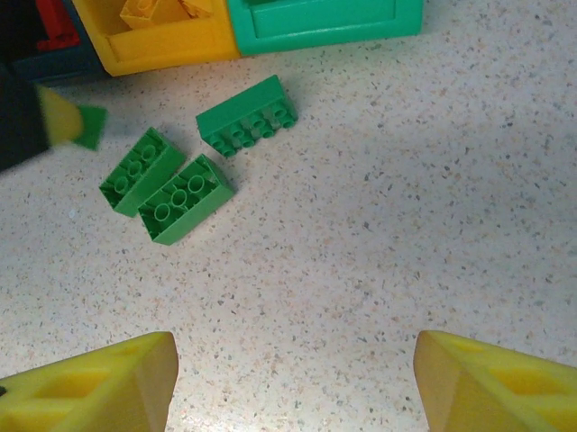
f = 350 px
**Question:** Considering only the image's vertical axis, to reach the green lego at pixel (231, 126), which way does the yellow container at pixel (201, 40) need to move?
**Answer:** down

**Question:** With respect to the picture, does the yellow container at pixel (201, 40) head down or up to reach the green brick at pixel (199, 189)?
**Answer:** down

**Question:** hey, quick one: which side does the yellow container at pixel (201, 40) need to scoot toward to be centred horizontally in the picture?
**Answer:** right

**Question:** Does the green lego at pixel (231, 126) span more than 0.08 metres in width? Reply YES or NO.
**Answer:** NO

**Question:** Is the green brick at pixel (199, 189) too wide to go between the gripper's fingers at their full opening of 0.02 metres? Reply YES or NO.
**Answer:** YES

